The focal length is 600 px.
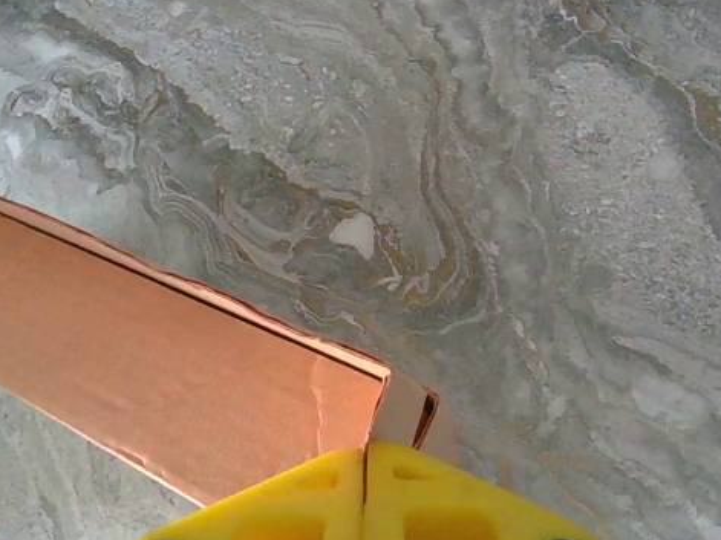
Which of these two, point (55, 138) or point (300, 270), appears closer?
point (300, 270)

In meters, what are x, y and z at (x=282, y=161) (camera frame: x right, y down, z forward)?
(-0.036, -0.051, 0.277)

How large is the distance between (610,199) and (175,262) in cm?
18.8

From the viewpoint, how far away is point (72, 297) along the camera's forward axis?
0.150m

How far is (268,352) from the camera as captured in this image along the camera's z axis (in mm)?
136

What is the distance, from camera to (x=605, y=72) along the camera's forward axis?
0.259 meters

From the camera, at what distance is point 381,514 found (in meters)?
0.070

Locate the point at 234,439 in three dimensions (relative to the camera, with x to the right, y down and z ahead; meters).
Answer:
(-0.027, 0.037, 0.130)

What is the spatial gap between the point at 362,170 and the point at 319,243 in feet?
0.128

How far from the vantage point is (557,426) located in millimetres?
214

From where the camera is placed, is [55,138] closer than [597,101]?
No

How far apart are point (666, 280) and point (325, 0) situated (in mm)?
214

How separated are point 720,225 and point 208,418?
200 mm

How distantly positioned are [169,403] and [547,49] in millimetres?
226

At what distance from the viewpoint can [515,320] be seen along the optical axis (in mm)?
230

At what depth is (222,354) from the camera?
0.452 ft

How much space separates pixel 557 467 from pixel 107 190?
237mm

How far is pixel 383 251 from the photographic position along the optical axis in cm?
25.1

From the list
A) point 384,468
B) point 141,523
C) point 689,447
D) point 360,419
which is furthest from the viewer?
point 141,523

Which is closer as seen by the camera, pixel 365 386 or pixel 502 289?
pixel 365 386

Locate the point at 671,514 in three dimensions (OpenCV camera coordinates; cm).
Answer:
(10.2, 8.0, 19.7)

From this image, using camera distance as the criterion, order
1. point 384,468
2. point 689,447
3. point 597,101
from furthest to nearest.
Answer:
point 597,101 > point 689,447 > point 384,468

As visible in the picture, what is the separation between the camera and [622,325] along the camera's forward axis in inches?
8.70
